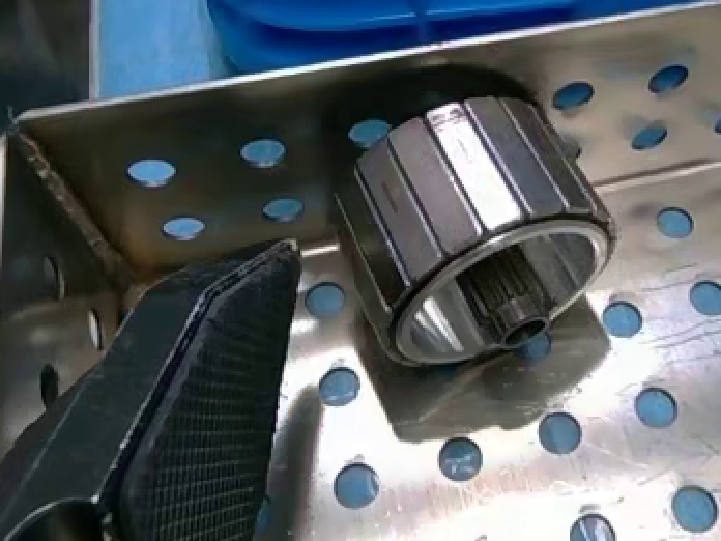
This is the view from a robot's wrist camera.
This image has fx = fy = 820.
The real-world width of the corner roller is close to 3.2 cm.
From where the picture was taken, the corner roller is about 9.7 cm away.
